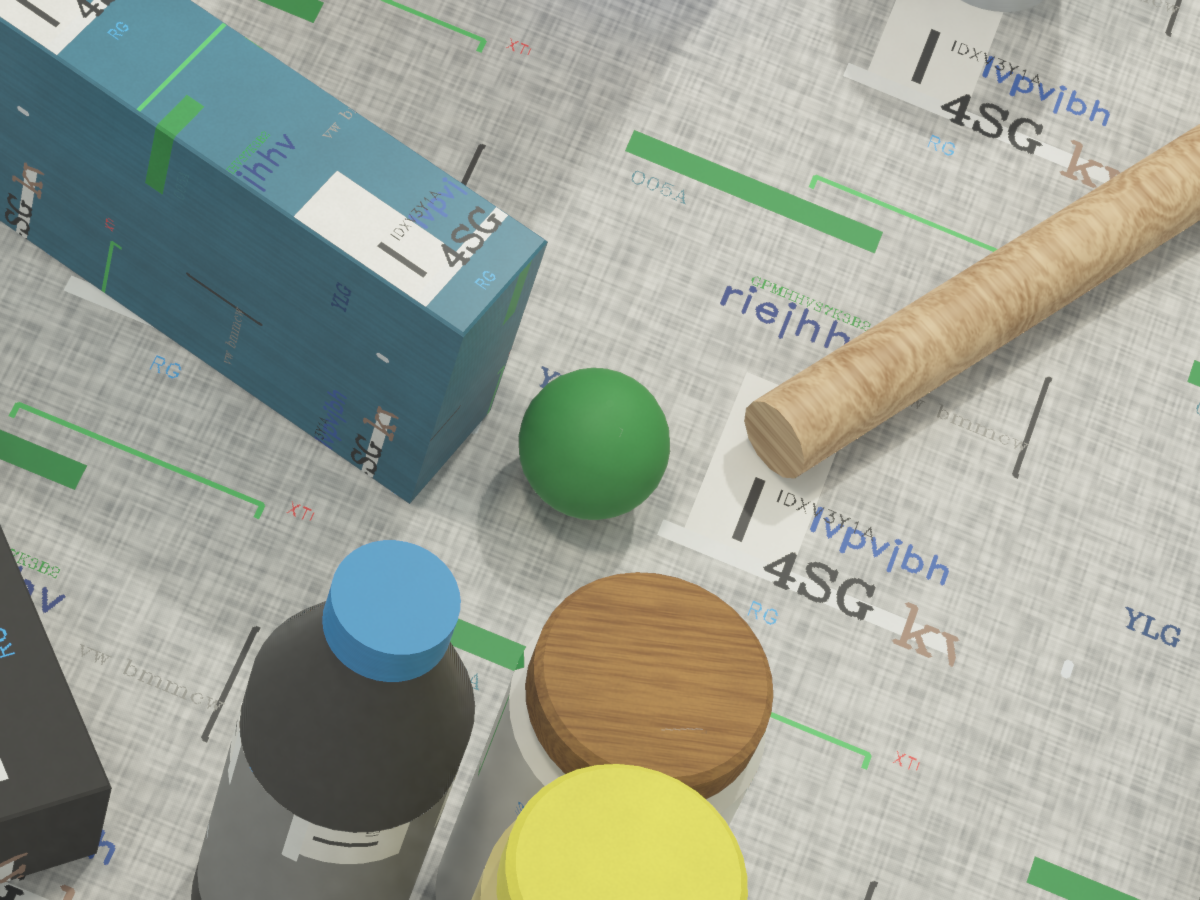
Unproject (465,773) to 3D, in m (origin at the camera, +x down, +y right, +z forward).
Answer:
(0.087, -0.036, 1.101)

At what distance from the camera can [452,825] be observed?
1092 millimetres

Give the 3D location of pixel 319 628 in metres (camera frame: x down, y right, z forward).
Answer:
(0.041, -0.065, 0.952)

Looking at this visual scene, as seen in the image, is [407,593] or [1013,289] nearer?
[407,593]

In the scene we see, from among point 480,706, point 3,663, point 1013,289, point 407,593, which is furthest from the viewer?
point 1013,289

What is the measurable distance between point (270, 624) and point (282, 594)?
0.010 metres

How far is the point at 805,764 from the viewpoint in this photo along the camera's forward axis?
1124mm

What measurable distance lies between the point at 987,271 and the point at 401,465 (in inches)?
7.40

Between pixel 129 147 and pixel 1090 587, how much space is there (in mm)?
301

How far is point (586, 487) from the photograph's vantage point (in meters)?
1.122

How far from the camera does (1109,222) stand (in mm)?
1212

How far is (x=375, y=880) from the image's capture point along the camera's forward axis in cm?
100.3

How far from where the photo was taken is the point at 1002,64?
1269mm

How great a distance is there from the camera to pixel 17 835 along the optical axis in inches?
40.73

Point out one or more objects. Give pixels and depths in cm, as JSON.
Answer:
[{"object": "jar", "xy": [619, 704], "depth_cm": 97.0}]

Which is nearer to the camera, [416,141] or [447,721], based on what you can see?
[447,721]

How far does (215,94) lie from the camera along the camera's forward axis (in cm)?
109.4

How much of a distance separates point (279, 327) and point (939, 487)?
0.657 feet
